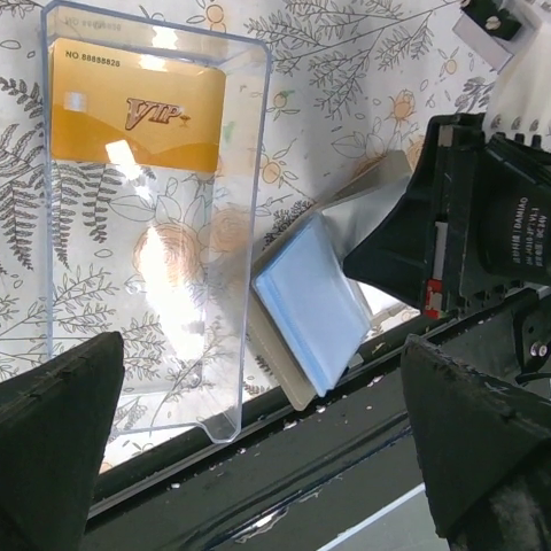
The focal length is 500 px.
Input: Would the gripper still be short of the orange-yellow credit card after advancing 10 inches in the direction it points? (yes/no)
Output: No
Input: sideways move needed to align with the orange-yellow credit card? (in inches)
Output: Left: 2.5 inches
